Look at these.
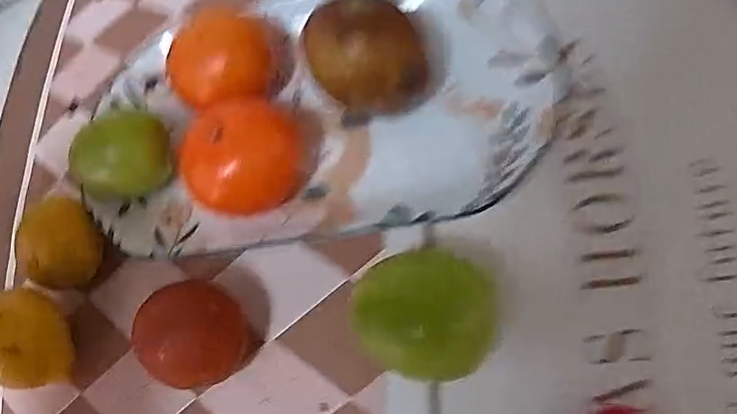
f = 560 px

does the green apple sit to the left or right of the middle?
Left
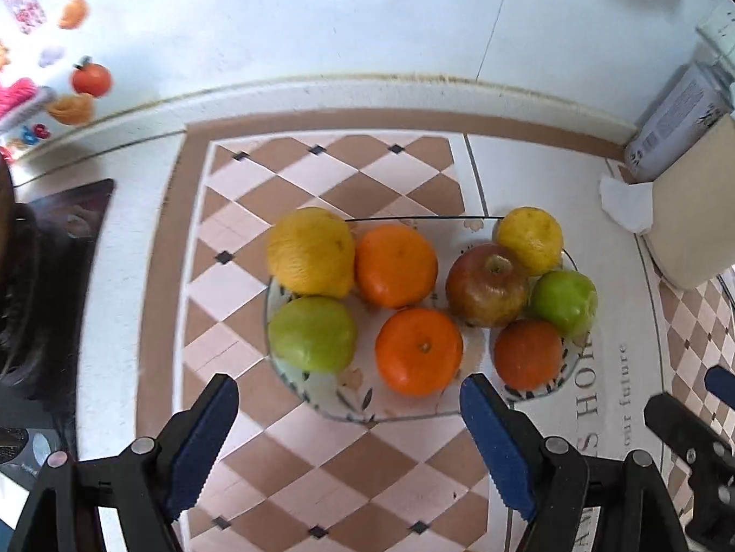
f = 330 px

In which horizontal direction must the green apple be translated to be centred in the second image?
Left
